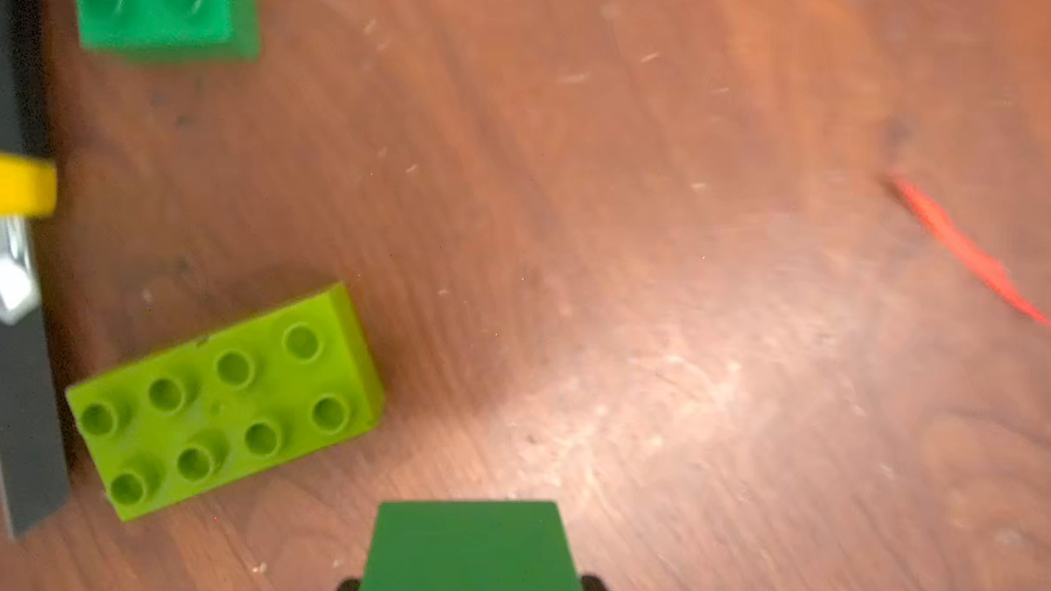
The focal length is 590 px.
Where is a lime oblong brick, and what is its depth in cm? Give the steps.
Pixel: (270, 388)
Endpoints: (203, 335), (255, 472)
Apparent span = sqrt((255 - 203)^2 + (472 - 335)^2) = 147 px
Physical span ≈ 3.2 cm
Depth = focal length * physical span / apparent span = 590 * 3.2 / 147 = 12.8 cm
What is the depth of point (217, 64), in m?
0.145
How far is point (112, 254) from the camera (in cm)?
15.0
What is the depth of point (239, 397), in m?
0.135
